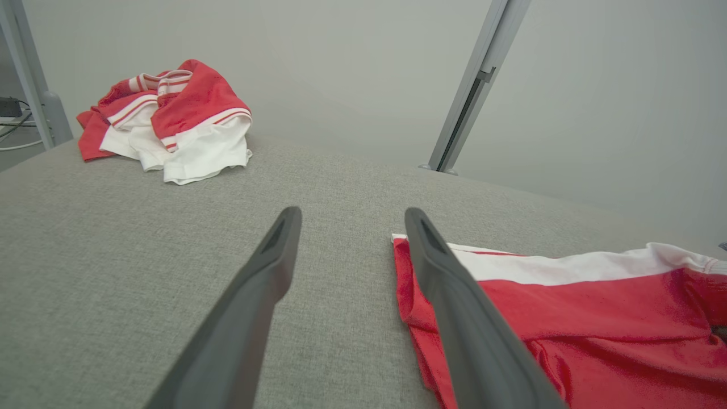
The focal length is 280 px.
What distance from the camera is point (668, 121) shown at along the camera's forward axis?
65.4 cm

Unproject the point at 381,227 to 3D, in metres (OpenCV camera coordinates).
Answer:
(0.018, 0.032, 0.276)

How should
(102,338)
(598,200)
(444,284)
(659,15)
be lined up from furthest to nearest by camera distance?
1. (598,200)
2. (659,15)
3. (102,338)
4. (444,284)

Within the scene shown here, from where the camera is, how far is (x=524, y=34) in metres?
0.574

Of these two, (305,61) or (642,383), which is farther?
(305,61)

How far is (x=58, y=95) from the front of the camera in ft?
2.166

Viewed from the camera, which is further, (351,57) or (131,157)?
(351,57)

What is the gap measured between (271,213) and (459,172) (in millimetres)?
612

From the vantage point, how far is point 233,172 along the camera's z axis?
30.8cm

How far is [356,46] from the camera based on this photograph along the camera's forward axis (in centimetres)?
59.3

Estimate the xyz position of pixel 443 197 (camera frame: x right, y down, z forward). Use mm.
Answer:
(101, 4, 353)

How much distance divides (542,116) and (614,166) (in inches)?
10.68

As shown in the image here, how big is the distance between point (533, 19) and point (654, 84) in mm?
345

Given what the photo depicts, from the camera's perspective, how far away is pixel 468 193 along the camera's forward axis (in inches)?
15.00

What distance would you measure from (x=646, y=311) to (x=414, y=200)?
0.232 m

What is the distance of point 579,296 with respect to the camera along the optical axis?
0.235 metres

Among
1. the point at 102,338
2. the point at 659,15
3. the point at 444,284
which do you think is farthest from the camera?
the point at 659,15

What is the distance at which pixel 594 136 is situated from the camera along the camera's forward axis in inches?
27.00

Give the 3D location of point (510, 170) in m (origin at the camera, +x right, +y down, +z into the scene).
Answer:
(0.399, -0.066, 0.751)

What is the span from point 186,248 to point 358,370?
0.510 feet

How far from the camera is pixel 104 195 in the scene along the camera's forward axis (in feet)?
0.800

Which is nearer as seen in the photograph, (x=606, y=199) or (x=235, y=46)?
(x=235, y=46)

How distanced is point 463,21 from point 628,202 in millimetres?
721
